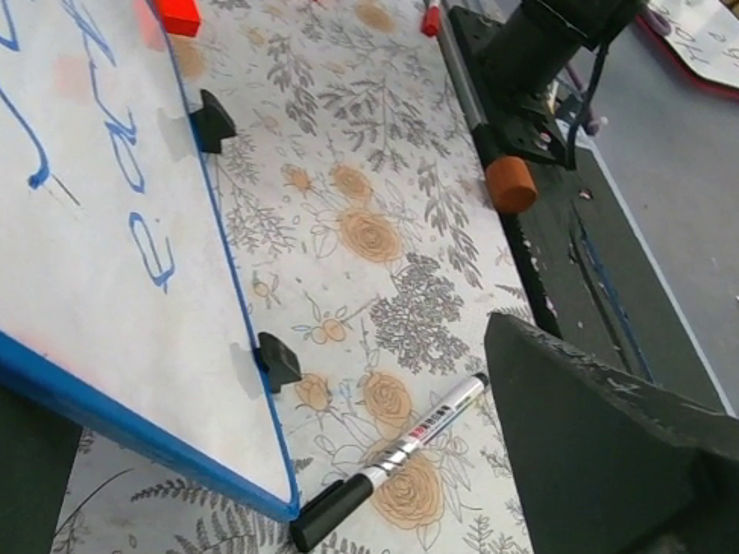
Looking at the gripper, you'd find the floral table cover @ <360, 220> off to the right in this shot.
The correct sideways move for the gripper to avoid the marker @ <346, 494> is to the left.
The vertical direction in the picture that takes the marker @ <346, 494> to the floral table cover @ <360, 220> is up.
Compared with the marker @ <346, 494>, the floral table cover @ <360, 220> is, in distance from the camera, farther.
